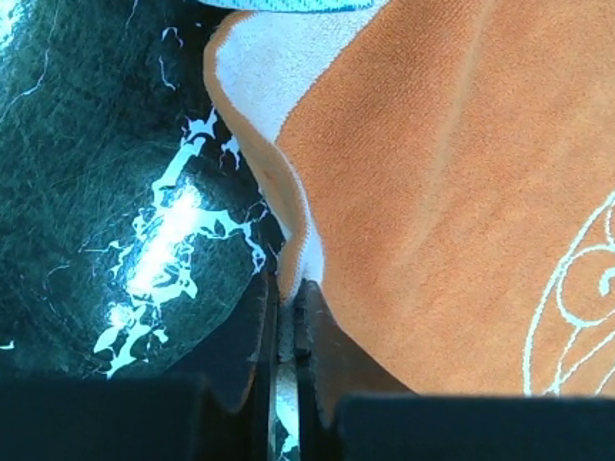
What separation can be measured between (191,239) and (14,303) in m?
0.076

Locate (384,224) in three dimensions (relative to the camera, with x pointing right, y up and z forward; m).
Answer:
(0.034, 0.003, 0.249)

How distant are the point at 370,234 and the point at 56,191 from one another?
0.132 meters

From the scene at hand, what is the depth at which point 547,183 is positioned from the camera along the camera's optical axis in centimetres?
27.4

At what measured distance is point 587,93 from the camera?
26.2 centimetres

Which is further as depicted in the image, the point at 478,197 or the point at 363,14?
the point at 478,197

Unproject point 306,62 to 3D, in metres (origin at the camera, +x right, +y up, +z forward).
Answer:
(-0.001, 0.065, 0.214)

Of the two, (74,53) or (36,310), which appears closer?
(74,53)

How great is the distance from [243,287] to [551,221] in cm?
15.9

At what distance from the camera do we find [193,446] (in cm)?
4.6

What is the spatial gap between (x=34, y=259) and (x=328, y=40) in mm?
144

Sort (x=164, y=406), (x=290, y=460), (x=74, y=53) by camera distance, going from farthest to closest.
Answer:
(x=290, y=460)
(x=74, y=53)
(x=164, y=406)

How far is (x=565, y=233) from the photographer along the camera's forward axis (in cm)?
29.0

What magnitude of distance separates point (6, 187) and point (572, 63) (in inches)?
9.71

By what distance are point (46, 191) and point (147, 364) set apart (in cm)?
9.1

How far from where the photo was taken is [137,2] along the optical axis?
0.636ft

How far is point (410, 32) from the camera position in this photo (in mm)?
220

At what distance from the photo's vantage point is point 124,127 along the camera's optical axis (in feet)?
0.688

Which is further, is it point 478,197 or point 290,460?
point 290,460

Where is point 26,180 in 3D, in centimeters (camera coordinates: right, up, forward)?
(-10.6, 1.9, 20.6)

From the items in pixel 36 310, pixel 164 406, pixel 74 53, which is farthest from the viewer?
pixel 36 310

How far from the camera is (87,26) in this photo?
0.631 feet

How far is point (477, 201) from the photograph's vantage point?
266 millimetres
